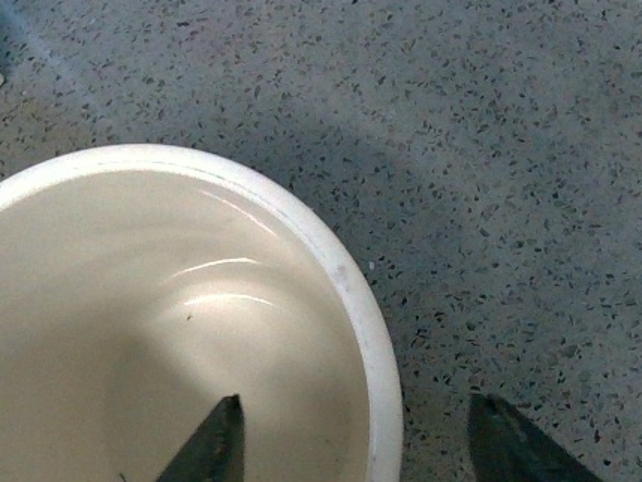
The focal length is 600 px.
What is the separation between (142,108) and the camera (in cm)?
21.3

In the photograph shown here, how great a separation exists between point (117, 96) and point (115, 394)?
109mm

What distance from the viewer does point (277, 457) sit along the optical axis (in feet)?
0.56

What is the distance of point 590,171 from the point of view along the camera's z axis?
0.19m

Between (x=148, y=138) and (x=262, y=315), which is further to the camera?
(x=148, y=138)

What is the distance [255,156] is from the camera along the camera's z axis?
7.98 inches

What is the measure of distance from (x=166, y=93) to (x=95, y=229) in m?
0.10

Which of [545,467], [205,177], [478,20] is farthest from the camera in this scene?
[478,20]

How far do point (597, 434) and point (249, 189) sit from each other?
0.13m

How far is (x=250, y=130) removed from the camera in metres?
0.21

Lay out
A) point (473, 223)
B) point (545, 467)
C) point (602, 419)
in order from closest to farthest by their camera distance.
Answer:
point (545, 467), point (602, 419), point (473, 223)

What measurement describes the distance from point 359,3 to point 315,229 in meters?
0.14

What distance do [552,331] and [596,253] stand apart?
28 millimetres

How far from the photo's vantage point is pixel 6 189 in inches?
4.23

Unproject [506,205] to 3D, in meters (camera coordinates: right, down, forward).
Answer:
(0.058, -0.011, 0.190)

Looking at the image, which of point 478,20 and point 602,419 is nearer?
point 602,419

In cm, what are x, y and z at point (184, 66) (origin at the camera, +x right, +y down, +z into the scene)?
(-4.9, -6.3, 21.6)

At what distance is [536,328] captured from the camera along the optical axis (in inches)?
7.01

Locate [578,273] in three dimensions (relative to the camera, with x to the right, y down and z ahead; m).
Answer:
(0.077, 0.010, 0.182)

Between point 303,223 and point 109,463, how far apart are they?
102 millimetres

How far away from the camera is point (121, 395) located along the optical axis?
0.554 ft

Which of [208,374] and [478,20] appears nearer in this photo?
[208,374]

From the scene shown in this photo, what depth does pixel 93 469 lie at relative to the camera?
152 millimetres
